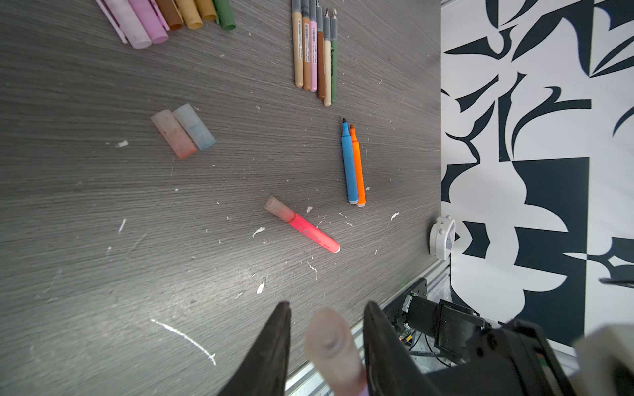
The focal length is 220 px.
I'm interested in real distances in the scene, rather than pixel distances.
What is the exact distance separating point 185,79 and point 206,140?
0.05 metres

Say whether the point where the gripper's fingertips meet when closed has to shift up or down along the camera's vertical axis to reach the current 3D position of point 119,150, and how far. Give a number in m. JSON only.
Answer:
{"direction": "up", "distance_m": 0.078}

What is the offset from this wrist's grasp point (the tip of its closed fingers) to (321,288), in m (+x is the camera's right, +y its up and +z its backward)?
(-0.004, -0.083, -0.224)

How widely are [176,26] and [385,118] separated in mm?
349

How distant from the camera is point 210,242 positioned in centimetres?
21.3

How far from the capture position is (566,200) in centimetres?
52.7

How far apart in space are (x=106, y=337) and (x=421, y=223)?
1.869 feet

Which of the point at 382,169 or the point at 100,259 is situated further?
the point at 382,169

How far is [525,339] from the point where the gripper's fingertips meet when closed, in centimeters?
12.6

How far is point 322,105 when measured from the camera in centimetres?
31.4

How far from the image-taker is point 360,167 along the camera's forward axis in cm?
35.1

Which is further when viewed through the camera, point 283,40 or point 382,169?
point 382,169

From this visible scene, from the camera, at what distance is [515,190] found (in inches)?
23.35

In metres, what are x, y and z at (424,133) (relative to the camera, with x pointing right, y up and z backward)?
(0.254, 0.133, -0.568)

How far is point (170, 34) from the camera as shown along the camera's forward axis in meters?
0.19

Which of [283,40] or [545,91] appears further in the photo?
[545,91]

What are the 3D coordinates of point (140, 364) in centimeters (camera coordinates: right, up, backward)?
(-14.8, -13.2, -17.8)

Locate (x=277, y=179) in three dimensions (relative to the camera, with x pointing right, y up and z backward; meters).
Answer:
(-0.056, 0.011, -0.264)

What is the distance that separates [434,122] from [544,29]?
1.019ft

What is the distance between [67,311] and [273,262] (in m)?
0.16

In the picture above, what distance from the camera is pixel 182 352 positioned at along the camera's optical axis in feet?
0.65

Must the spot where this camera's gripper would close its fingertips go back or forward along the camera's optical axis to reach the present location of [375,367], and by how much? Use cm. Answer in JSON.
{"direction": "back", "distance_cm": 2.0}

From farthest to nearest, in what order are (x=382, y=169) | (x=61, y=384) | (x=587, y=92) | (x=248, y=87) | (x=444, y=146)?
(x=444, y=146) > (x=587, y=92) > (x=382, y=169) > (x=248, y=87) > (x=61, y=384)

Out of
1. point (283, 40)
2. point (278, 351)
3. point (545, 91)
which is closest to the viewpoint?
point (278, 351)

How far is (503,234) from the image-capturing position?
61.7cm

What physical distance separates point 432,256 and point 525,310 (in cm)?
27.4

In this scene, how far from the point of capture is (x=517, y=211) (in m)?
0.59
